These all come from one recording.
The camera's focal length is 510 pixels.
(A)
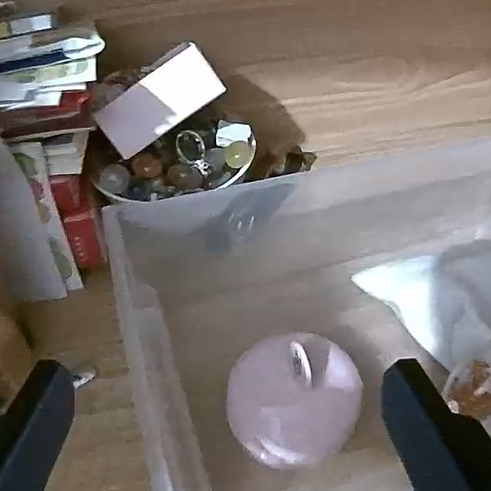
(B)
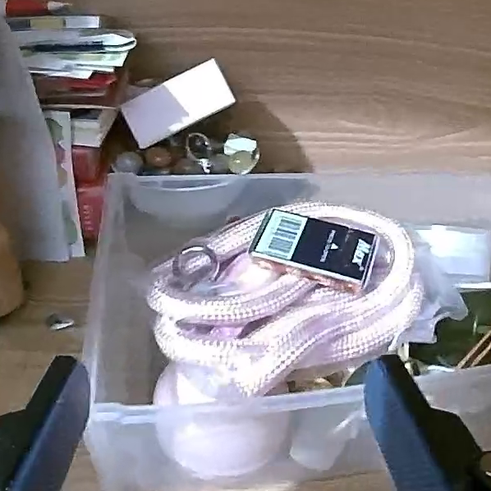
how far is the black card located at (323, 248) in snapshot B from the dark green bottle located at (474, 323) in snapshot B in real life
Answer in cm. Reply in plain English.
Between the dark green bottle located at (474, 323) in snapshot B and the black card located at (323, 248) in snapshot B, the distance is 8.0 cm.
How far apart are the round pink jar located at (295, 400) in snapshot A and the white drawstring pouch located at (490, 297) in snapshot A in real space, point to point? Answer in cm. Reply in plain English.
The distance separating the round pink jar located at (295, 400) in snapshot A and the white drawstring pouch located at (490, 297) in snapshot A is roughly 11.7 cm.
